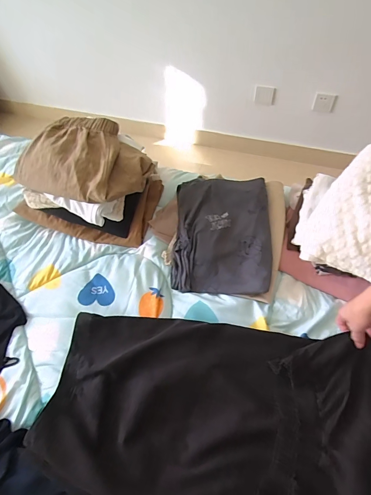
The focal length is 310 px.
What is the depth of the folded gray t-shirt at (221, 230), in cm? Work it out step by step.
Endpoints: (221, 178), (221, 294)
True size ~ 29.5 cm
Size in the image = 294 - 178 = 116 px
Distance = focal length * true size / size in the image = 310 * 29.5 / 116 = 78.8 cm
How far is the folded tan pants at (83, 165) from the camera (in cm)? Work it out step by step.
Endpoints: (26, 147), (153, 171)
True size ~ 32.7 cm
Size in the image = sqrt((153 - 26)**2 + (171 - 147)**2) = 129 px
Distance = focal length * true size / size in the image = 310 * 32.7 / 129 = 78.6 cm
